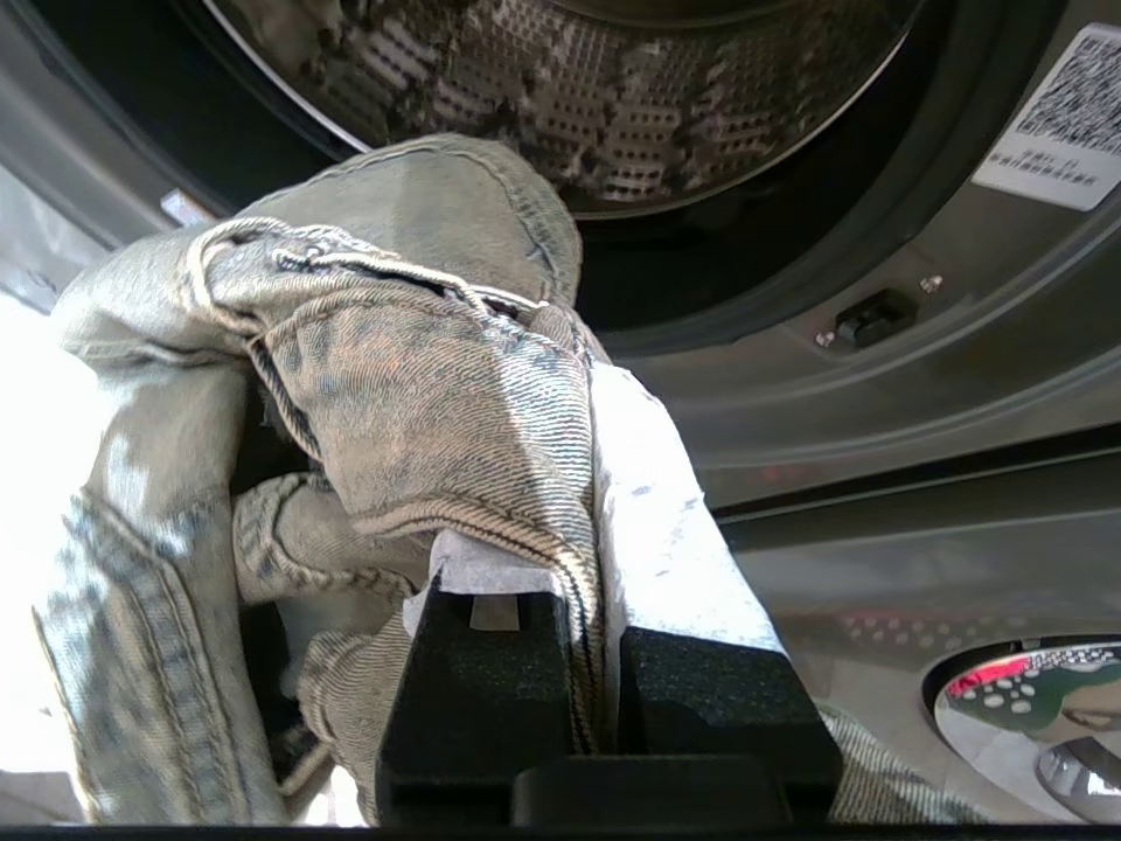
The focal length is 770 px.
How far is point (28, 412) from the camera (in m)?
0.730
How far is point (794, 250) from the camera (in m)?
0.357
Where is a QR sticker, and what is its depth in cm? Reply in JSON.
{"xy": [1102, 110], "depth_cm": 24.6}
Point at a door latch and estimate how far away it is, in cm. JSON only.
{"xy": [869, 318], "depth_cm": 36.0}
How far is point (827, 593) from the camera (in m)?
0.544
